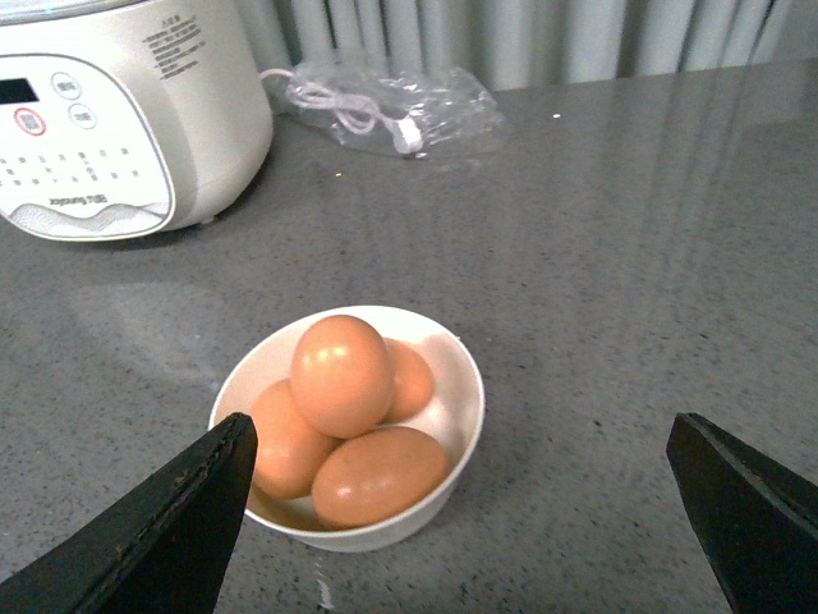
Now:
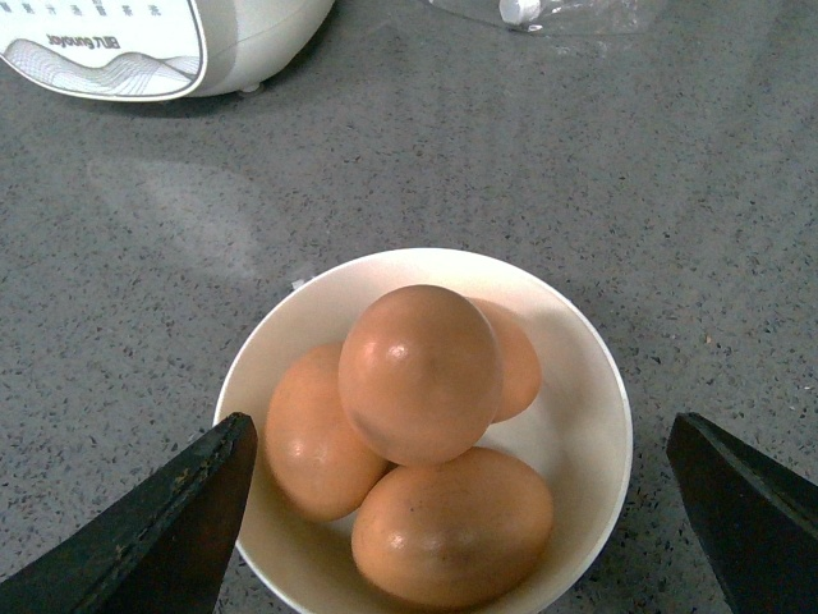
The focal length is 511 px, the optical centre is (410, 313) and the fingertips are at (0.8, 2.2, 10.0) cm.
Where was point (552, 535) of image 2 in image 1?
[445, 474]
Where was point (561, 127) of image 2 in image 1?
[446, 221]
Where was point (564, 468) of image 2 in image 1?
[457, 441]
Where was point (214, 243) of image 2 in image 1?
[189, 335]
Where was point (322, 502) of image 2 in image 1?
[290, 478]
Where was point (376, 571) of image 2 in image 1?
[328, 508]
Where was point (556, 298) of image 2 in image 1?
[434, 326]
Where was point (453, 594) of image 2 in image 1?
[378, 510]
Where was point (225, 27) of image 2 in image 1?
[188, 178]
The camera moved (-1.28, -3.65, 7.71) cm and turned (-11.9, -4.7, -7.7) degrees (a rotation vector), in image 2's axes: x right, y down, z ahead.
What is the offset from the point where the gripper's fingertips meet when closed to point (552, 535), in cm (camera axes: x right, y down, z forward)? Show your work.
Same point in image 1: (445, 474)
Lens distortion: small
With the camera's turn undone = (445, 474) rotated by (11.9, 4.7, 7.7) degrees = (471, 370)
Parallax in y = 370 - 535 = -165 px
Pixels from centre = 370 - 313 = 57 px
Depth = (focal length * move down - pixels from centre * move ahead) / parallax = (511 * (-3.65) - 57 * 7.71) / (-165) = (-1865.15 - 439.47) / (-165) = -2304.62 / (-165) = 14.0 cm
Right of the camera = (x - centre x) * depth / focal length = (552 - 410) * 14.0 / 511 = 3.9 cm
Down from the camera = (y - centre y) * depth / focal length = (535 - 313) * 14.0 / 511 = 6.1 cm
From the fingertips = (right, down, depth) - fingertips = (3.9, 6.1, 14.0) - (0.8, 2.2, 10.0) = (3.1, 3.9, 4.0) cm
Between the fingers? no
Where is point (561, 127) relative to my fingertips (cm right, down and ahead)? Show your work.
Same point in image 1: (446, 221)
Lens distortion: small
With the camera's turn undone = (446, 221) rotated by (11.9, 4.7, 7.7) degrees = (512, 113)
Parallax in x = 512 - 561 = -49 px
Pixels from centre = 512 - 410 = 102 px
Depth = (focal length * move right - pixels from centre * move ahead) / parallax = (511 * (-1.28) - 102 * 7.71) / (-49) = (-654.08 - 786.42) / (-49) = -1440.5 / (-49) = 29.4 cm
Right of the camera = (x - centre x) * depth / focal length = (561 - 410) * 29.4 / 511 = 8.7 cm
Down from the camera = (y - centre y) * depth / focal length = (127 - 313) * 29.4 / 511 = -10.7 cm
From the fingertips = (right, down, depth) - fingertips = (8.7, -10.7, 29.4) - (0.8, 2.2, 10.0) = (7.9, -12.9, 19.4) cm
Between the fingers? no
